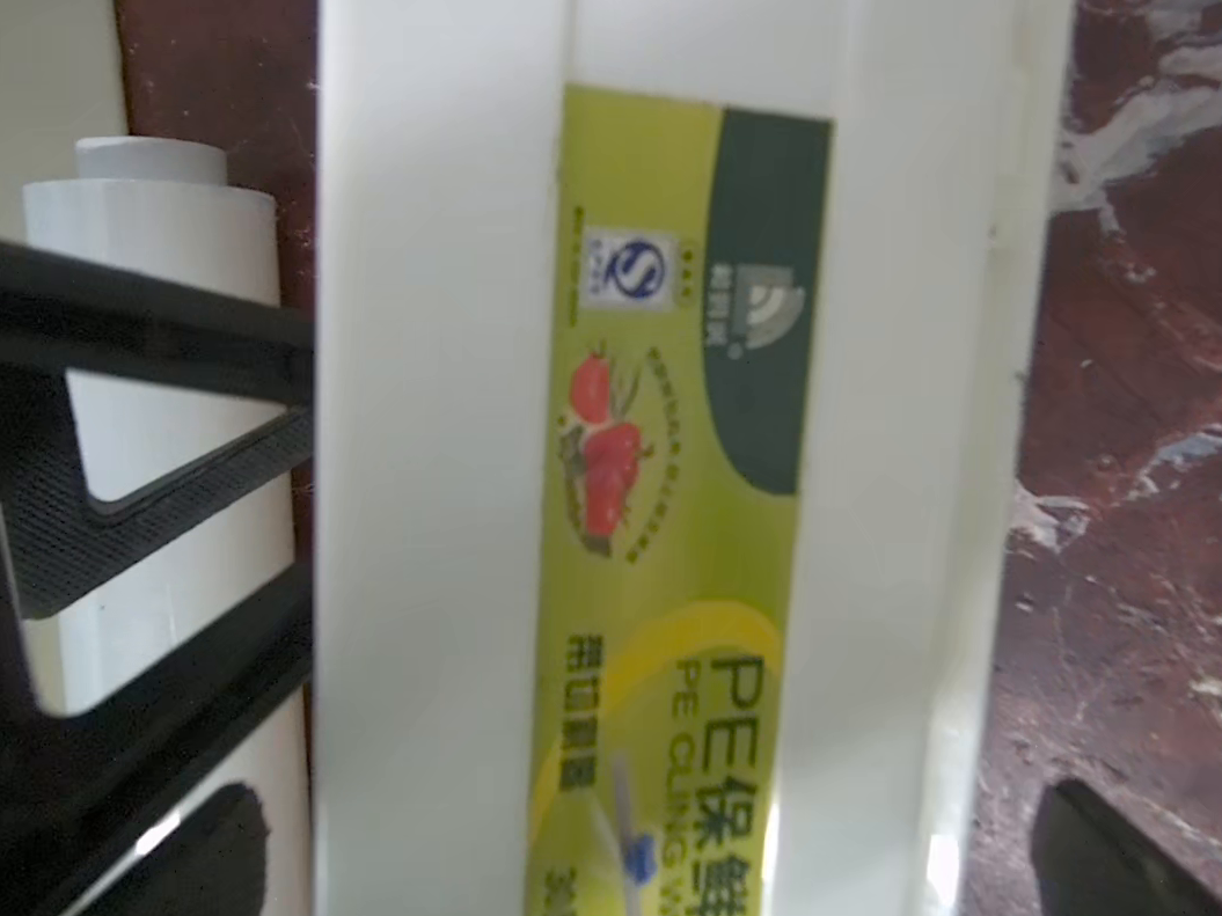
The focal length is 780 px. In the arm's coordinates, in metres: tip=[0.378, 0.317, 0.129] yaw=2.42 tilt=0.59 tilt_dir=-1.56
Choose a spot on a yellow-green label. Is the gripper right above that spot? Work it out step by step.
Yellow-green label: pixel (689, 181)
Spot straight below the gripper: (649, 822)
Error right in the picture: about 0.011 m
Error up in the picture: about 0.069 m
Picture right, in the arm's axes = (cos(yaw), sin(yaw)) = (cos(2.42), sin(2.42)) = (-0.751, 0.661)
Picture up, in the arm's axes = (-sin(yaw), cos(yaw)) = (-0.661, -0.751)
Move = error right * picture right + error up * picture up = 0.011 * (-0.751, 0.661) + 0.069 * (-0.661, -0.751) = (-0.054, -0.045) m
Goal = tip + move = (0.378, 0.317) + (-0.054, -0.045) = (0.324, 0.272) m
Length of the move = sqrt((-0.054)^2 + (-0.045)^2) = 0.070 m
Lined up (within 0.02 m)? 0.070 >= 0.02, so no
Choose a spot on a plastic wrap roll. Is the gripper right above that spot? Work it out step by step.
Plastic wrap roll: pixel (148, 215)
Spot straight below the gripper: (649, 822)
Error right in the picture: about -0.179 m
Error up in the picture: about 0.087 m
Picture right, in the arm's axes = (cos(yaw), sin(yaw)) = (cos(2.42), sin(2.42)) = (-0.751, 0.661)
Picture up, in the arm's axes = (-sin(yaw), cos(yaw)) = (-0.661, -0.751)
Move = error right * picture right + error up * picture up = -0.179 * (-0.751, 0.661) + 0.087 * (-0.661, -0.751) = (0.077, -0.184) m
Goal = tip + move = (0.378, 0.317) + (0.077, -0.184) = (0.455, 0.133) m
Length of the move = sqrt(0.077^2 + (-0.184)^2) = 0.199 m
Lined up (within 0.02 m)? 0.199 >= 0.02, so no
